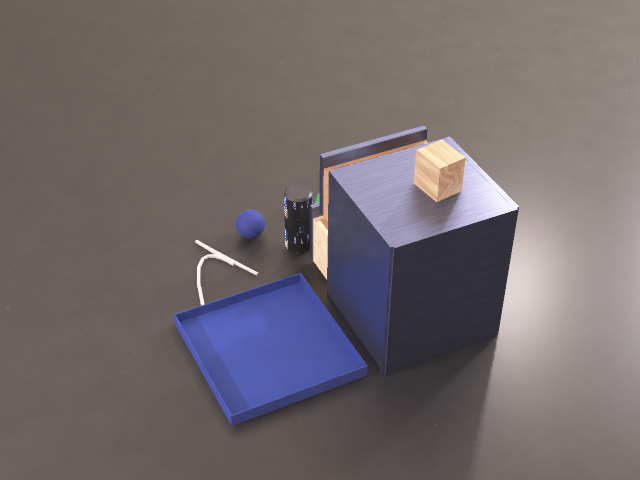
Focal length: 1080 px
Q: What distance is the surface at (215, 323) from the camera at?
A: Approximately 1.93 meters.
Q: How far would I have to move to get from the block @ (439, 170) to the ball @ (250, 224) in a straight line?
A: The distance is about 0.50 meters.
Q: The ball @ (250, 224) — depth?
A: It's about 2.07 meters away.
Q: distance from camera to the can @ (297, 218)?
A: 2.01 meters, roughly.
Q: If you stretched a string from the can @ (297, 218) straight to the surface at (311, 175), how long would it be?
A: Somewhere around 0.27 meters.
